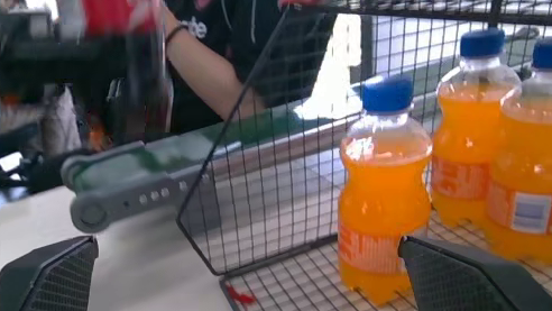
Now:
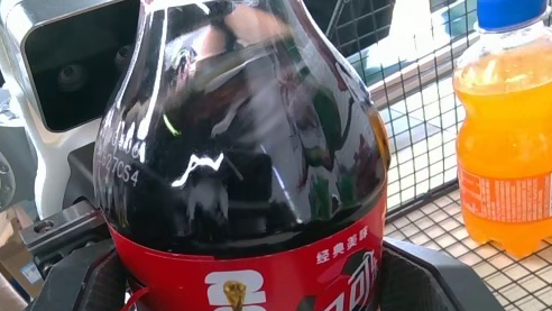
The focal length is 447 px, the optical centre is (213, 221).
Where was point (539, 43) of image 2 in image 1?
[403, 129]
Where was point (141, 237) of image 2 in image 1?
moved
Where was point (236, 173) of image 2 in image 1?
moved
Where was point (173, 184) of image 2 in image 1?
moved
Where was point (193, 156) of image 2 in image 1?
moved
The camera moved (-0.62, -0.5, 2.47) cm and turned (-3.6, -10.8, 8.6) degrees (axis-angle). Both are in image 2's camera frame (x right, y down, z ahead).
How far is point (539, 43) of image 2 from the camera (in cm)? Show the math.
Match in image 1: (403, 129)
Lens distortion: small
With the camera's turn undone = (403, 129) rotated by (3.6, 10.8, -8.6) degrees = (496, 50)
Shift in x = 496 − 539 = -43 px
Pixels from centre = 496 − 213 = 283 px
Depth = (focal length × move right − pixels from centre × move ahead) / shift = (447 × (-0.62) − 283 × 2.47) / (-43) = (-277.14 − 699.01) / (-43) = -976.15 / (-43) = 22.7 cm
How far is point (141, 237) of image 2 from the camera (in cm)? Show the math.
Match in image 1: it moved, so can't triangulate
Depth ≈ 7.6 cm
